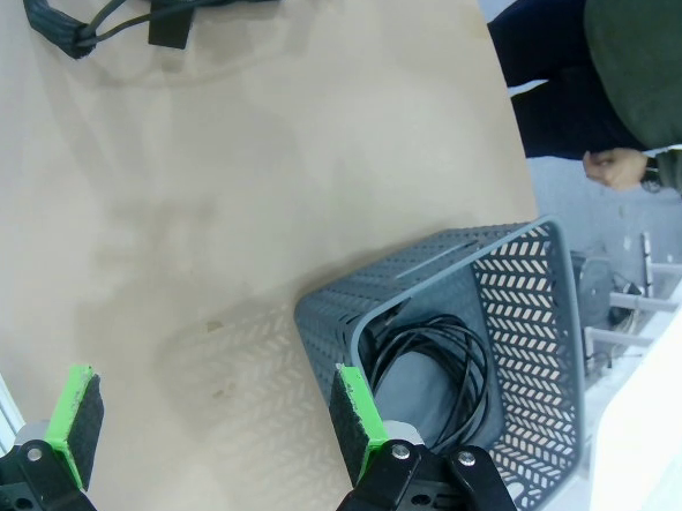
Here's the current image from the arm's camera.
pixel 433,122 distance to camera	14in.
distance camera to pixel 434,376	15in.
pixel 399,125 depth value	13in.
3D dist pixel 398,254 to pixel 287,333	4in.
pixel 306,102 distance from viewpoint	13in.
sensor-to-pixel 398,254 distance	13in.
